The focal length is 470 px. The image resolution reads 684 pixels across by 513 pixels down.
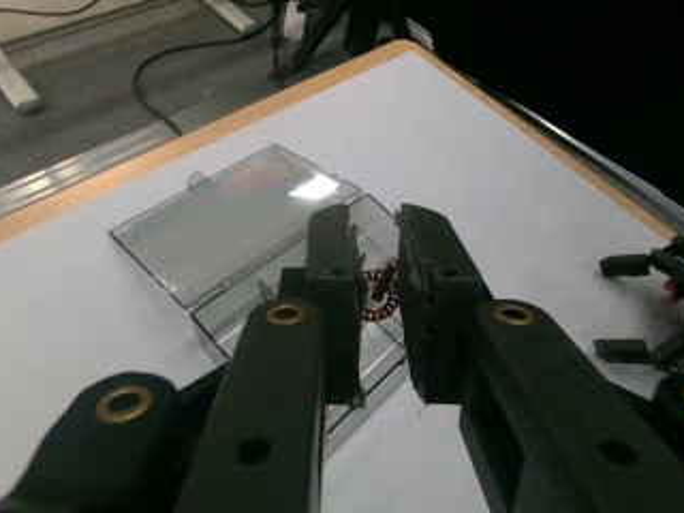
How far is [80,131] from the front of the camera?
1.26 meters

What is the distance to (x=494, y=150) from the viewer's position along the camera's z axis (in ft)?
1.78

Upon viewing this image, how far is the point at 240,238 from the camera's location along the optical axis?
41.1cm

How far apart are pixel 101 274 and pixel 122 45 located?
141.3 centimetres

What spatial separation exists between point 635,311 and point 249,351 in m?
0.48

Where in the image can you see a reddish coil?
(379, 296)

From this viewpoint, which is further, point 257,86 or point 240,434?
point 257,86

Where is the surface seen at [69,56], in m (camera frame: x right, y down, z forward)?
(-0.840, -0.616, 1.423)

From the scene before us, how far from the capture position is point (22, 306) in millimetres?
347

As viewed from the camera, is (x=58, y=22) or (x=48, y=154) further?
(x=58, y=22)

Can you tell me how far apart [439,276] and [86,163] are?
52.73 inches

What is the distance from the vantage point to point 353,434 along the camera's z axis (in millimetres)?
337

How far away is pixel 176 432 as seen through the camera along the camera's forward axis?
60 millimetres

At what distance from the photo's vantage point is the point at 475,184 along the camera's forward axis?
0.50 metres

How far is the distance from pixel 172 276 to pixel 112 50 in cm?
141.9

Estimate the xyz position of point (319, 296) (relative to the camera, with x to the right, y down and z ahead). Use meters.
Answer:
(-0.004, 0.007, 0.082)

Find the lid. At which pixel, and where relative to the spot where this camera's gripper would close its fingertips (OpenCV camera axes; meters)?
(212,219), offset (-0.126, -0.036, 0.305)

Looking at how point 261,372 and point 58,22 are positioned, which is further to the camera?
point 58,22

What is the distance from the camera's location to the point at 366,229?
0.43 m

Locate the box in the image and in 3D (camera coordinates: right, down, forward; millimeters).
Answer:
(221, 321), at (-93, 50, 359)
